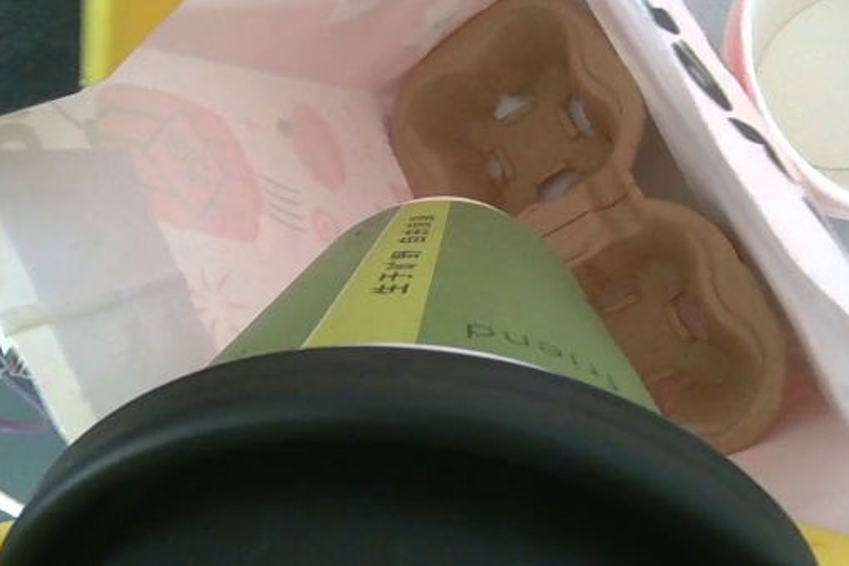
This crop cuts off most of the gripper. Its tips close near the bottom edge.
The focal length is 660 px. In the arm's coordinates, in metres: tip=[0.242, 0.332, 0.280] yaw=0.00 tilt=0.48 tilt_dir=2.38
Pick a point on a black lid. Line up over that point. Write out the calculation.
Black lid: pixel (404, 543)
Spot straight below the gripper: (566, 295)
Offset right in the picture: about 0.014 m, after correcting for the viewing angle (in raw pixels, the point is left of the landing spot)
Offset up in the picture: about 0.021 m, after correcting for the viewing angle (in raw pixels, the point is below the landing spot)
Picture right, in the arm's axes = (cos(yaw), sin(yaw)) = (cos(0.00), sin(0.00)) = (1.000, 0.000)
Picture up, in the arm's axes = (-sin(yaw), cos(yaw)) = (0.000, 1.000)
Move = offset right * picture right + offset up * picture up = 0.014 * (1.000, 0.000) + 0.021 * (0.000, 1.000) = (0.014, 0.021) m
Goal = tip + move = (0.242, 0.332) + (0.014, 0.021) = (0.256, 0.353) m
Distance to move = sqrt(0.014^2 + 0.021^2) = 0.025 m
Lined up already (within 0.02 m)? 0.025 >= 0.02, so no
